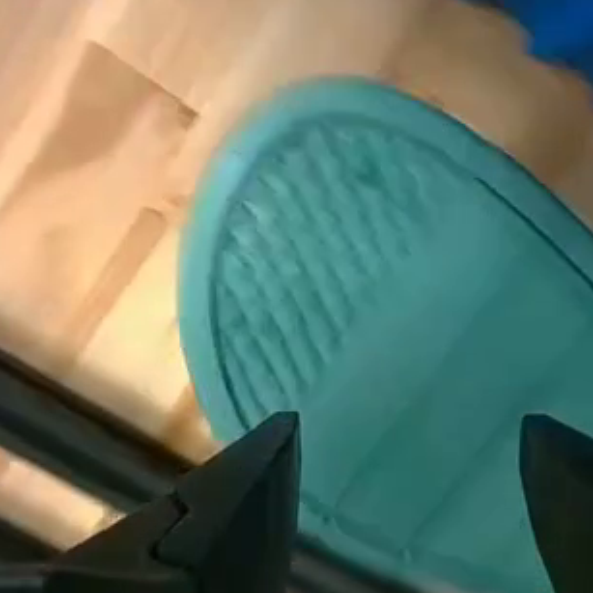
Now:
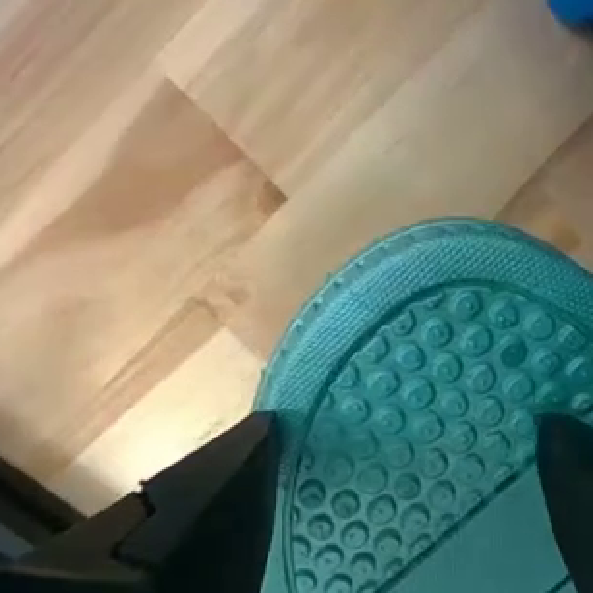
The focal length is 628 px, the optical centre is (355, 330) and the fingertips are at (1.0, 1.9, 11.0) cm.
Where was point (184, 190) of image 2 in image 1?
[120, 122]
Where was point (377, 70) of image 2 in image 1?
[246, 5]
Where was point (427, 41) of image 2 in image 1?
out of view
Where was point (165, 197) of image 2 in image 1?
[107, 131]
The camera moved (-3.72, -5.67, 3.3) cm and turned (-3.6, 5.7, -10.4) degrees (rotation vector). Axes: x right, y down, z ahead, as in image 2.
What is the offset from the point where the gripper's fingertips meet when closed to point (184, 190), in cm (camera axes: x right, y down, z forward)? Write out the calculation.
In image 1: (120, 122)
Lens distortion: small
With the camera's turn undone = (120, 122) rotated by (3.6, -5.7, 10.4) degrees = (88, 20)
Shift in y = 20 - 190 = -170 px
Pixels from centre = 20 - 330 = -310 px
Depth = (focal length * move down - pixels from centre * move ahead) / shift = (628 * (-5.67) - (-310) * 3.3) / (-170) = (-3560.76 - (-1023)) / (-170) = -2537.76 / (-170) = 14.9 cm
Right of the camera = (x - centre x) * depth / focal length = (184 - 355) * 14.9 / 628 = -4.1 cm
Down from the camera = (y - centre y) * depth / focal length = (190 - 330) * 14.9 / 628 = -3.3 cm
Offset = (right, down, depth) - fingertips = (-4.1, -3.3, 14.9) - (1.0, 1.9, 11.0) = (-5.1, -5.2, 3.9) cm
Between the fingers? no
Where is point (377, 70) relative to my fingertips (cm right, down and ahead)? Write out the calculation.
In image 1: (246, 5)
Lens distortion: small
With the camera's turn undone = (246, 5) rotated by (3.6, -5.7, 10.4) degrees = (244, -74)
Shift in y = -74 - 70 = -144 px
Pixels from centre = -74 - 330 = -404 px
Depth = (focal length * move down - pixels from centre * move ahead) / shift = (628 * (-5.67) - (-404) * 3.3) / (-144) = (-3560.76 - (-1333.2)) / (-144) = -2227.56 / (-144) = 15.5 cm
Right of the camera = (x - centre x) * depth / focal length = (377 - 355) * 15.5 / 628 = 0.5 cm
Down from the camera = (y - centre y) * depth / focal length = (70 - 330) * 15.5 / 628 = -6.4 cm
Offset = (right, down, depth) - fingertips = (0.5, -6.4, 15.5) - (1.0, 1.9, 11.0) = (-0.5, -8.3, 4.5) cm
Between the fingers? no
